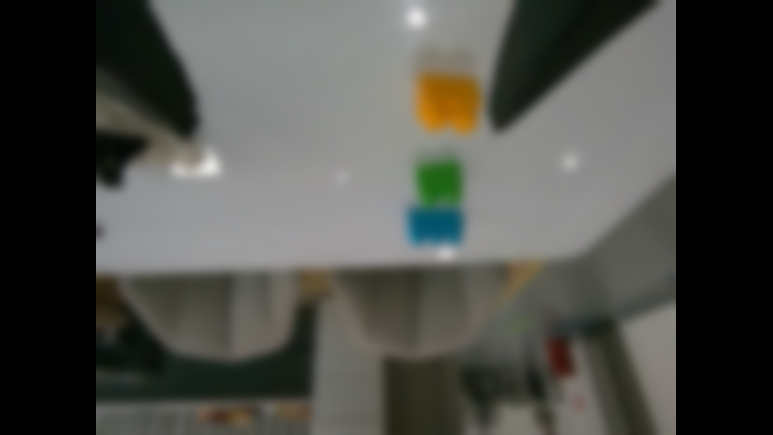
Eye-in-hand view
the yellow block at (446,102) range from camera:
381 millimetres
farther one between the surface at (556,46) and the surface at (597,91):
the surface at (597,91)
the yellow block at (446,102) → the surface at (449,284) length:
758 millimetres
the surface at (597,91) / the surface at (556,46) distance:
437 millimetres
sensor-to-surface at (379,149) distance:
506 millimetres
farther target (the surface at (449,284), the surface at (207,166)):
the surface at (449,284)
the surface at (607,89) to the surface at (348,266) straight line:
653 millimetres
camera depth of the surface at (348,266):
896 millimetres
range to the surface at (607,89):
425 millimetres
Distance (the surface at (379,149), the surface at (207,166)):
250 millimetres
